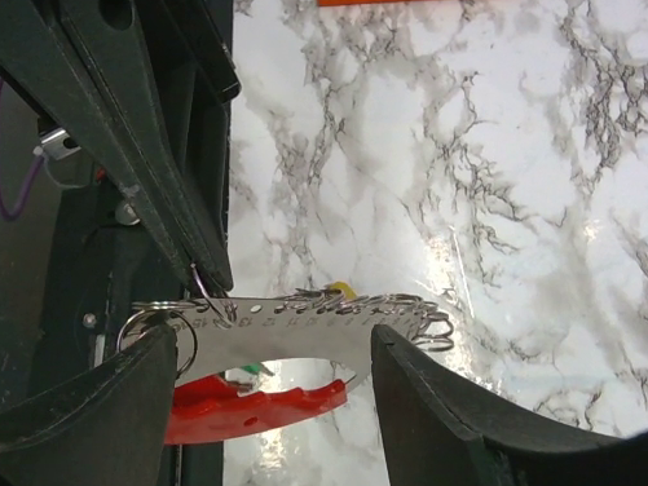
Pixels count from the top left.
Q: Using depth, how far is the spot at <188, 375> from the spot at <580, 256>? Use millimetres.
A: 302 mm.
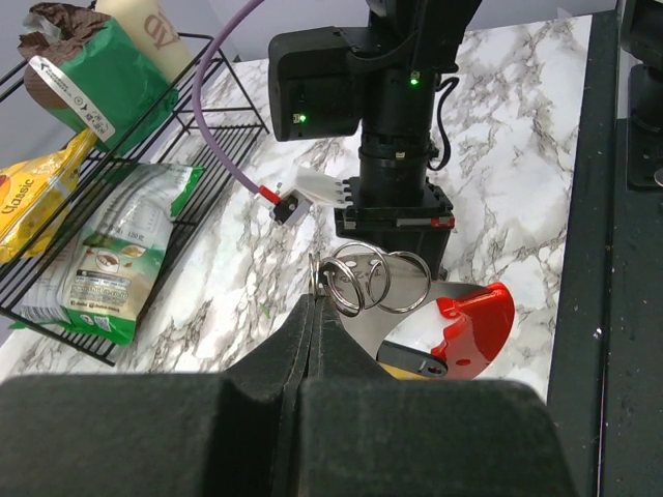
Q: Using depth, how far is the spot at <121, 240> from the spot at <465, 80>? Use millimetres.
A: 522 mm.
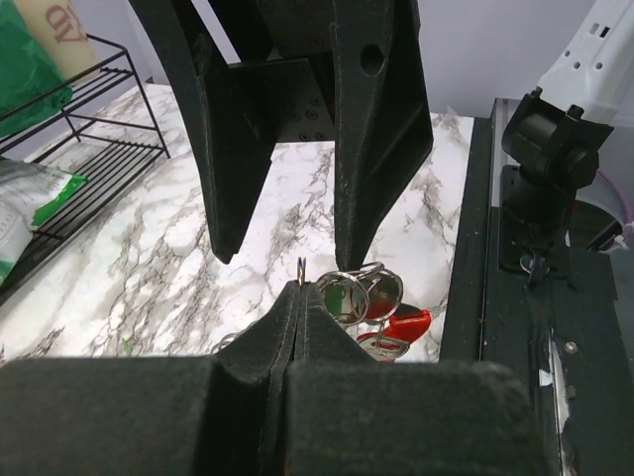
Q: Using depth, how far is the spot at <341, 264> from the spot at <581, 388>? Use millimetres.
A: 303 mm.
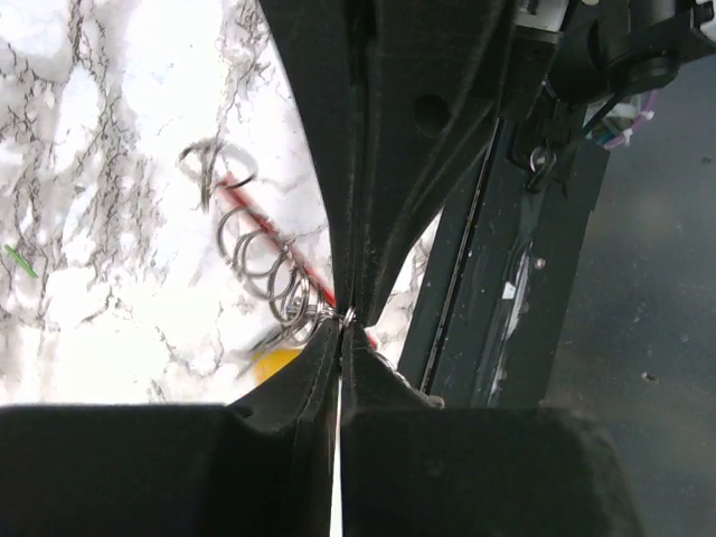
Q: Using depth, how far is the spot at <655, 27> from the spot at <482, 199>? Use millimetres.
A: 174 mm.
